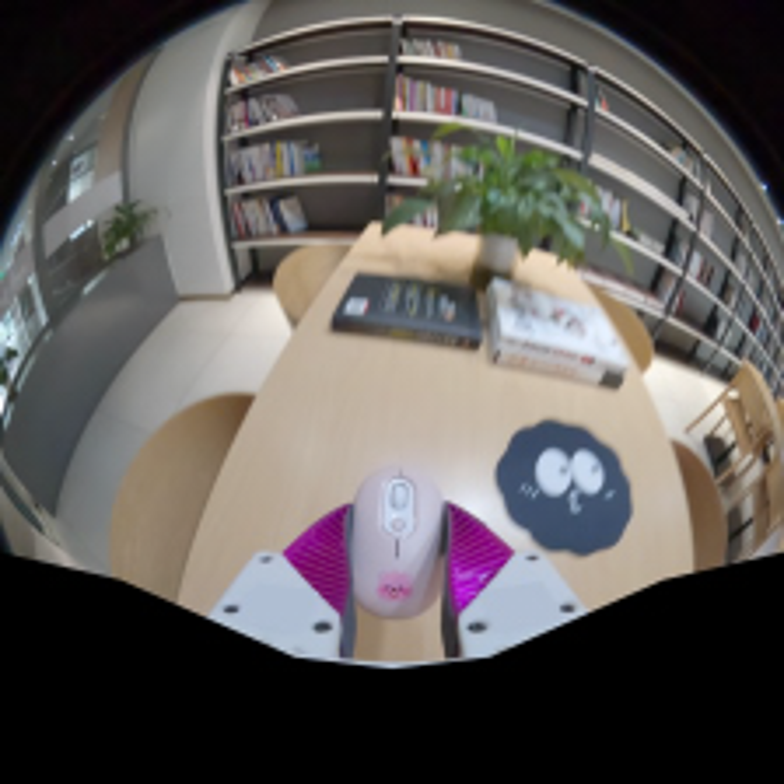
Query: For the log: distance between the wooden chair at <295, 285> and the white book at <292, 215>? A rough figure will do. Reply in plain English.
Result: Estimated: 140 cm.
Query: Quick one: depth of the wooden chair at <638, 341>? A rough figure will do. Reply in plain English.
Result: That's 67 cm.
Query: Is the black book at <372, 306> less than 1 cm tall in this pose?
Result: No
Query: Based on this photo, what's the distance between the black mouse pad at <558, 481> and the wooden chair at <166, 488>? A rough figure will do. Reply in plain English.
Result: Best guess: 57 cm.
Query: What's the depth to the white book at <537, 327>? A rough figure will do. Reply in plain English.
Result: I'd estimate 47 cm.
